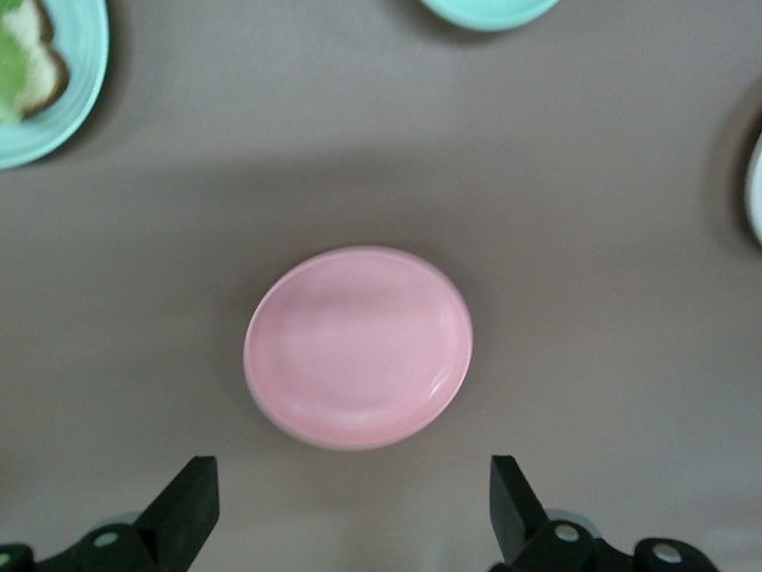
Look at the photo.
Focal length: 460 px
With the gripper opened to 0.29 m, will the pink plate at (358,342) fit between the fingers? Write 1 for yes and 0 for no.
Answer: 1
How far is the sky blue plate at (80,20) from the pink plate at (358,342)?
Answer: The Euclidean distance from the sky blue plate at (80,20) to the pink plate at (358,342) measures 0.306 m.
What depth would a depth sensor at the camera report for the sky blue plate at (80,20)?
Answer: The depth of the sky blue plate at (80,20) is 0.293 m.
